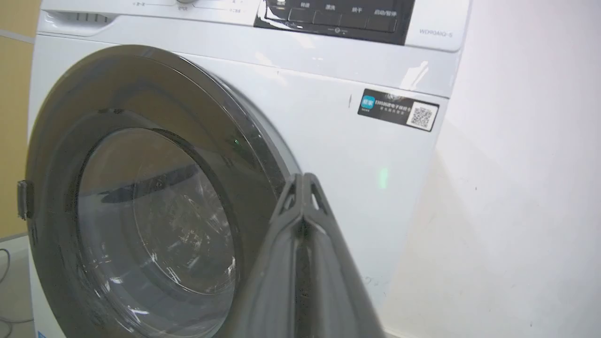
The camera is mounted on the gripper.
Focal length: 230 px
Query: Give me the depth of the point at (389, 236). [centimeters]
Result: 22.6
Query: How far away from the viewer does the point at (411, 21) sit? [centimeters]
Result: 20.8
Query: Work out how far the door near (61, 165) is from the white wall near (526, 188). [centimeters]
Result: 96.1
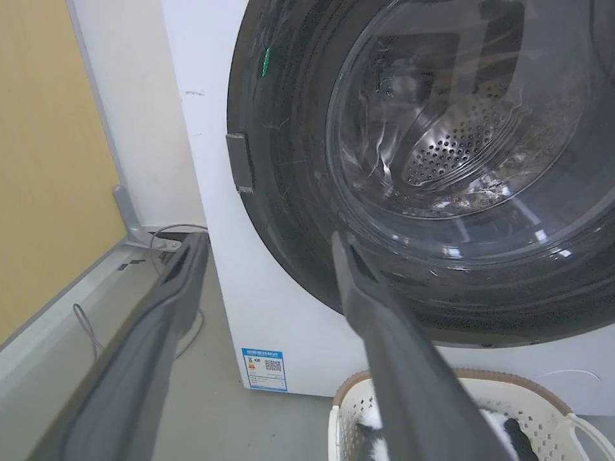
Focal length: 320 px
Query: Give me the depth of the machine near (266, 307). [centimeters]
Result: 46.1
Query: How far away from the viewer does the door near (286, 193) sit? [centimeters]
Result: 33.7
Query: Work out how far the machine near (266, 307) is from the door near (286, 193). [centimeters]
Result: 20.1
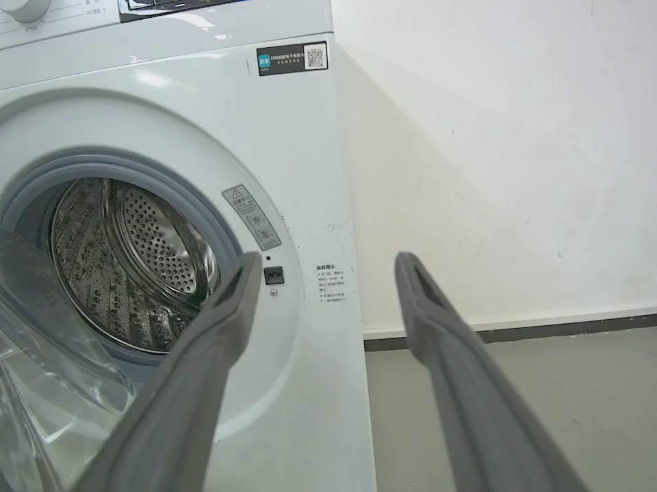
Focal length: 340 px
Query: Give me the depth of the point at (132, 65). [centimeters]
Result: 32.5
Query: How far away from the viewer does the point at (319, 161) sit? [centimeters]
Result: 34.1
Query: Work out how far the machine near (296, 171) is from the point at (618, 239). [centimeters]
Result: 93.9
